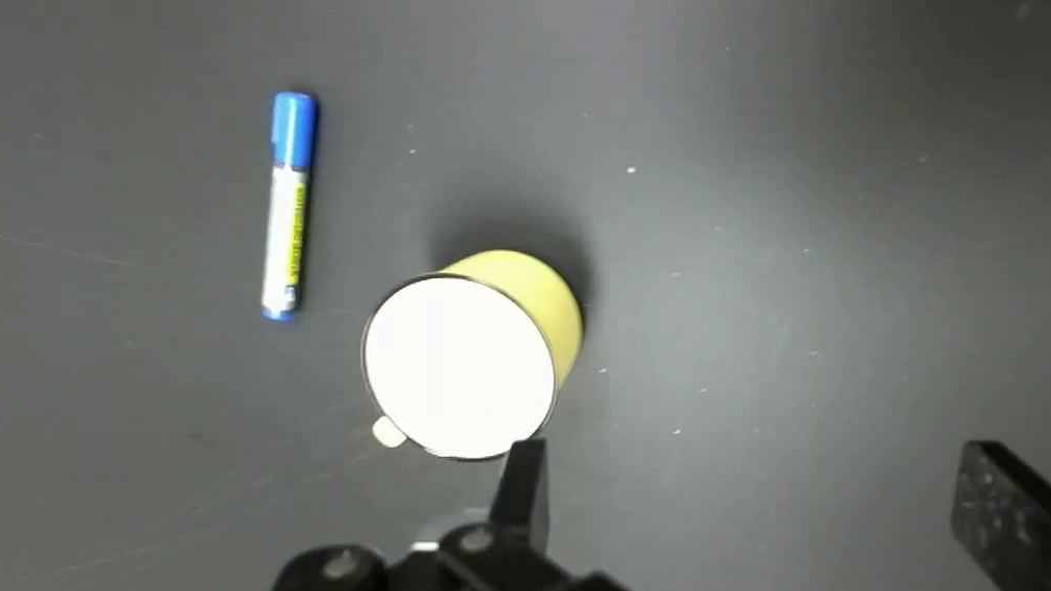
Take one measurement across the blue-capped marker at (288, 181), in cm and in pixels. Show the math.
Actual size ≈ 13.0 cm
Edge pixels: (278, 319), (296, 92)
Apparent size = sqrt((296 - 278)^2 + (319 - 92)^2) = 228 px
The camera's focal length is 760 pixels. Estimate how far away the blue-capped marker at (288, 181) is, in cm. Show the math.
Depth = focal length * actual size / apparent size = 760 * 13.0 / 228 = 43.3 cm
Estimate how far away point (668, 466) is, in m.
0.46
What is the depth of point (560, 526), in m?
0.49
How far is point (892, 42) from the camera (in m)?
0.36
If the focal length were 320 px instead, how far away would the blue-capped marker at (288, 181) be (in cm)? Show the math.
Depth = focal length * actual size / apparent size = 320 * 13.0 / 228 = 18.2 cm
